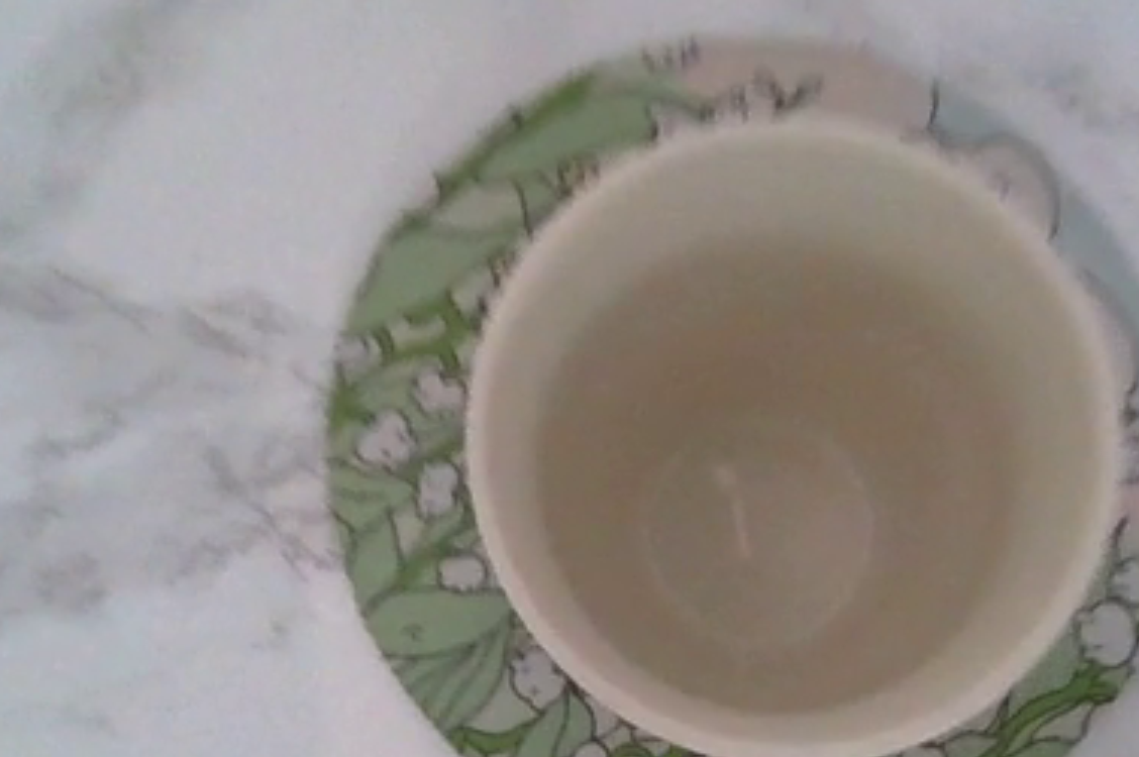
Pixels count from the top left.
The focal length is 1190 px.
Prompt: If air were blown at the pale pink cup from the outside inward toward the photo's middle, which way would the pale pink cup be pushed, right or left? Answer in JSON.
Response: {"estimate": "left"}

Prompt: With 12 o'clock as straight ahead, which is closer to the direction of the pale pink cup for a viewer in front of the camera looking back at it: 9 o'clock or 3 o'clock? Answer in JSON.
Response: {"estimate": "9 o'clock"}

